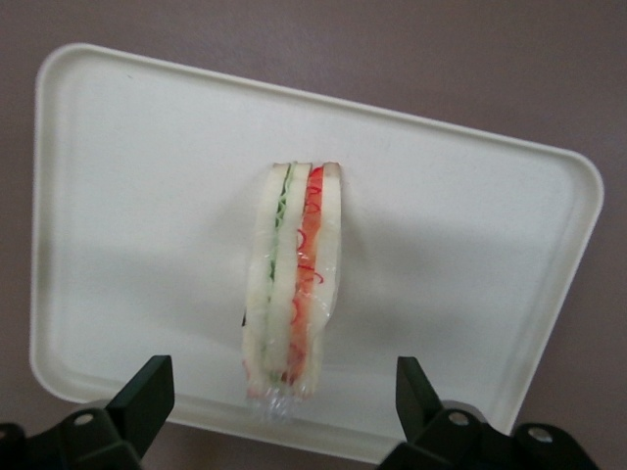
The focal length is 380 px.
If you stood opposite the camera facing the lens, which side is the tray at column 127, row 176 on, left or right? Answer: Right.
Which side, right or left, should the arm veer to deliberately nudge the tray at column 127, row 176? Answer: Left.
